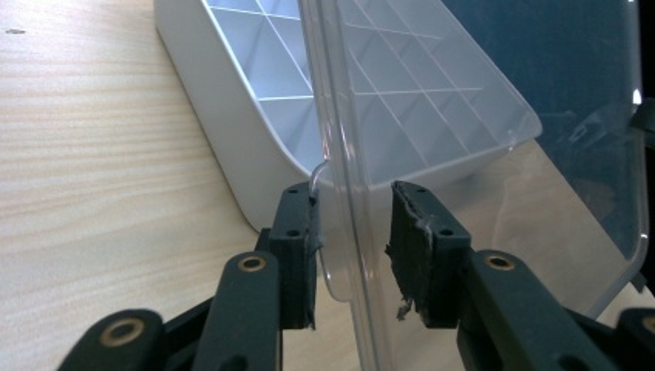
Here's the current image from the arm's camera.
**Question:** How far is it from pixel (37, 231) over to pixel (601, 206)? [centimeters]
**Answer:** 36.3 centimeters.

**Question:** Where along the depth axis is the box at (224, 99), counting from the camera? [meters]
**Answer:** 0.189 meters.

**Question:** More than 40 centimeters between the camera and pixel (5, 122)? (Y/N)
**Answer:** N.

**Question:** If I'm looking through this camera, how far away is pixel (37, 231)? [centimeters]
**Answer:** 15.7 centimeters.

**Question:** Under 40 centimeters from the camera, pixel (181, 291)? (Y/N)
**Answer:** Y.

